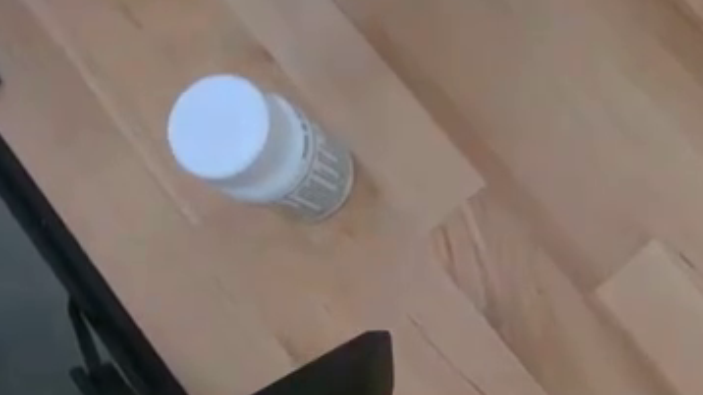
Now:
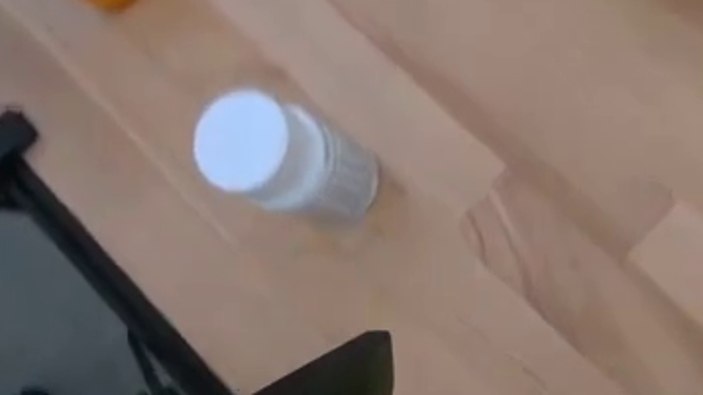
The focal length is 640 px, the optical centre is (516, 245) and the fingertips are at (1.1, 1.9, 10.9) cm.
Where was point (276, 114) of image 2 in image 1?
[259, 104]
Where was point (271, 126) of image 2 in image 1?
[253, 115]
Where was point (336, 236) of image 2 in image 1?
[304, 232]
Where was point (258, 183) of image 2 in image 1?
[231, 172]
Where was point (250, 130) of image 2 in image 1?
[230, 117]
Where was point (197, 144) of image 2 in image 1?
[172, 122]
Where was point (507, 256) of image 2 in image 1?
[475, 273]
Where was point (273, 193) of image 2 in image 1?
[246, 183]
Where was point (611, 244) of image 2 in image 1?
[579, 275]
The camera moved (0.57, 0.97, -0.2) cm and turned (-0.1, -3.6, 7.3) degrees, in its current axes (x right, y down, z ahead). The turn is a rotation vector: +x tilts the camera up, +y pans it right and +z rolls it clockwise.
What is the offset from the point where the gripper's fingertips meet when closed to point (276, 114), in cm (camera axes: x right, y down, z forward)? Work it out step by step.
Match in image 1: (259, 104)
Lens distortion: small
Corrected for the turn = (259, 104) rotated by (0.1, 3.6, -7.3) degrees = (289, 137)
Shift in y = 137 - 114 = 23 px
Pixels from centre = 137 - 245 = -108 px
Depth = (focal length · move down - pixels from centre · move ahead) / shift = (640 · 0.97 - (-108) · (-0.2)) / 23 = (620.8 - 21.6) / 23 = 599.2 / 23 = 26.1 cm
Right of the camera = (x - centre x) · depth / focal length = (276 - 516) · 26.1 / 640 = -9.8 cm
Down from the camera = (y - centre y) · depth / focal length = (114 - 245) · 26.1 / 640 = -5.3 cm
From the fingertips = (right, down, depth) - fingertips = (-9.8, -5.3, 26.1) - (1.1, 1.9, 10.9) = (-10.9, -7.2, 15.2) cm
Between the fingers? no
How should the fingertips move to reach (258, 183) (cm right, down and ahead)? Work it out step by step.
Match in image 1: (231, 172)
Lens distortion: small
Corrected for the turn = (231, 172) rotated by (0.1, 3.6, -7.3) degrees = (271, 206)
Shift in y = 206 - 183 = 23 px
Pixels from centre = 206 - 245 = -39 px
Depth = (focal length · move down - pixels from centre · move ahead) / shift = (640 · 0.97 - (-39) · (-0.2)) / 23 = (620.8 - 7.8) / 23 = 613 / 23 = 26.7 cm
Right of the camera = (x - centre x) · depth / focal length = (258 - 516) · 26.7 / 640 = -10.8 cm
Down from the camera = (y - centre y) · depth / focal length = (183 - 245) · 26.7 / 640 = -2.6 cm
From the fingertips = (right, down, depth) - fingertips = (-10.8, -2.6, 26.7) - (1.1, 1.9, 10.9) = (-11.9, -4.5, 15.8) cm
Between the fingers? no
